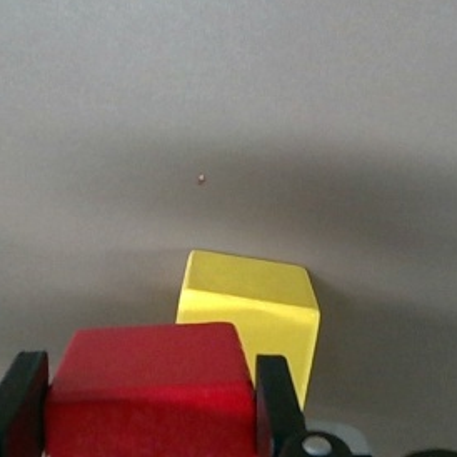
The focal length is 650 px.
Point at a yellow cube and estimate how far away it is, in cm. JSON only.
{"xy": [252, 314], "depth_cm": 22.7}
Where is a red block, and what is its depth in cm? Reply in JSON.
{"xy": [149, 439], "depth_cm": 14.5}
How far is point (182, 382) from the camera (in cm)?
15.0
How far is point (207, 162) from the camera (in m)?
0.268
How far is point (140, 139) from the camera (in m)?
0.268
